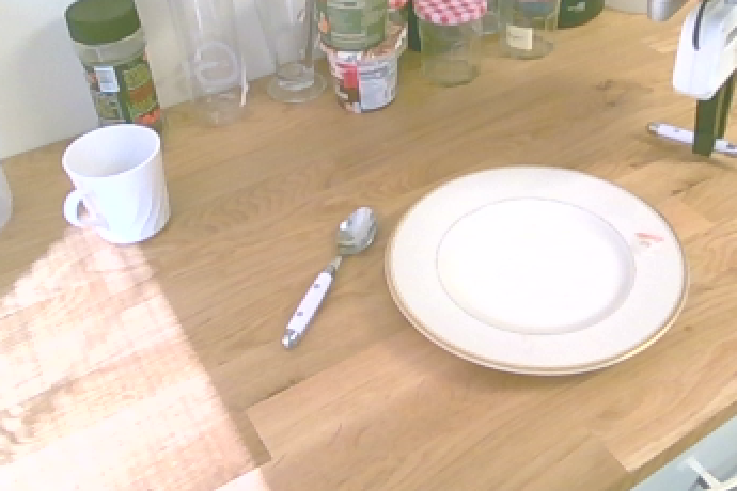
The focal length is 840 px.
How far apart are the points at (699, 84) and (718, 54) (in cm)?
3.0
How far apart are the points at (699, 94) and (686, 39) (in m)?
0.050
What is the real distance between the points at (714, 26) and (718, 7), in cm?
3.0
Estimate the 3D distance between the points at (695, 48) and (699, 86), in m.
0.034
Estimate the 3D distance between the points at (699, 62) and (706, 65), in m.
0.006
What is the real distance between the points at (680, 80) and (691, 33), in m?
0.045
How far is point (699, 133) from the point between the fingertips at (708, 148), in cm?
2.9
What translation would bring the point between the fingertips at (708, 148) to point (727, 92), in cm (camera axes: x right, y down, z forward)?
0.8, -5.4, -3.4
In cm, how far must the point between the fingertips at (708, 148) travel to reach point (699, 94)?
14.4
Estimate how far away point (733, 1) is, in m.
0.745
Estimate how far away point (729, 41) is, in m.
0.755
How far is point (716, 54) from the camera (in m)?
0.721
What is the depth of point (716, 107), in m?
0.815
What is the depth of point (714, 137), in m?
0.837
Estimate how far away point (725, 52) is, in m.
0.744
